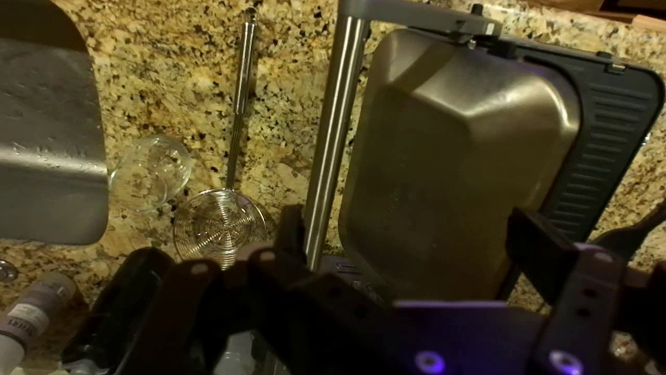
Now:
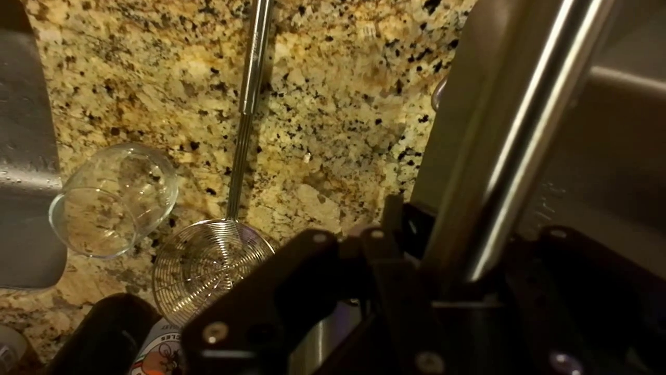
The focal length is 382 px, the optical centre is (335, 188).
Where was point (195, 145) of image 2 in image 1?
[203, 135]
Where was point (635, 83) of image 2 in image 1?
[432, 102]
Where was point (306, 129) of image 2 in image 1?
[281, 123]
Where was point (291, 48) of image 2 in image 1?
[269, 67]
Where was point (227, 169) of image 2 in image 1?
[225, 152]
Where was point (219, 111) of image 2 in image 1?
[219, 111]
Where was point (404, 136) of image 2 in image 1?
[351, 128]
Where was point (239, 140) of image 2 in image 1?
[233, 132]
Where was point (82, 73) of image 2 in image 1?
[123, 86]
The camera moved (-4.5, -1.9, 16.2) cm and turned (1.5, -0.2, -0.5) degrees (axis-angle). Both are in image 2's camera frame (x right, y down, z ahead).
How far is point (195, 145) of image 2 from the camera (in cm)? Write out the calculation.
Same point in image 1: (203, 135)
Lens distortion: small
With the camera's turn undone = (203, 135) rotated by (-1.5, 0.2, 0.5) degrees = (205, 144)
Shift in x = 205 - 195 = 10 px
Pixels from centre = 205 - 335 = -130 px
Depth = (focal length * move right - pixels from centre * move ahead) / shift = (382 * (-4.5) - (-130) * 16.2) / 10 = (-1719 - (-2106)) / 10 = 387 / 10 = 38.7 cm
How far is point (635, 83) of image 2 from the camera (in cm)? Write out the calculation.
Same point in image 1: (432, 102)
Lens distortion: small
With the camera's turn undone = (432, 102) rotated by (-1.5, 0.2, 0.5) degrees = (434, 113)
Shift in x = 434 - 635 = -201 px
Pixels from centre = 434 - 335 = 99 px
Depth = (focal length * move right - pixels from centre * move ahead) / shift = (382 * (-4.5) - 99 * 16.2) / (-201) = (-1719 - 1603.8) / (-201) = -3322.8 / (-201) = 16.5 cm
